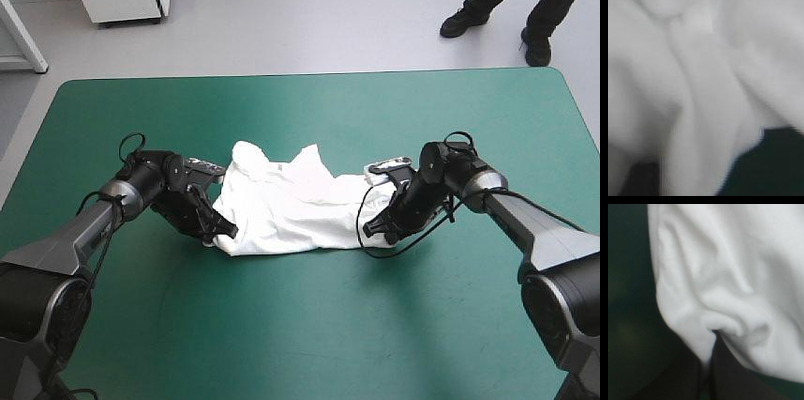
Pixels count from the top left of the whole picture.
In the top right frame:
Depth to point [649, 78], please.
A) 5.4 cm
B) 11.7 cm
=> B
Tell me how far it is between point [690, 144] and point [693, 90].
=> 1.3 cm
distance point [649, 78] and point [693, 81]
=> 1.1 cm
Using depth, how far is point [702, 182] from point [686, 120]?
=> 1.5 cm
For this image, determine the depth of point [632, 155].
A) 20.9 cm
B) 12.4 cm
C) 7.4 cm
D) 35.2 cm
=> B
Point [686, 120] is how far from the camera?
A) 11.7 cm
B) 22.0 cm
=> A
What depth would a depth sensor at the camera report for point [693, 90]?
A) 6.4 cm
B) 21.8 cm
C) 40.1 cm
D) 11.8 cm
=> D
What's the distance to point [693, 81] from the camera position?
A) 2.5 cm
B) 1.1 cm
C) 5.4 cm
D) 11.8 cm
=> D
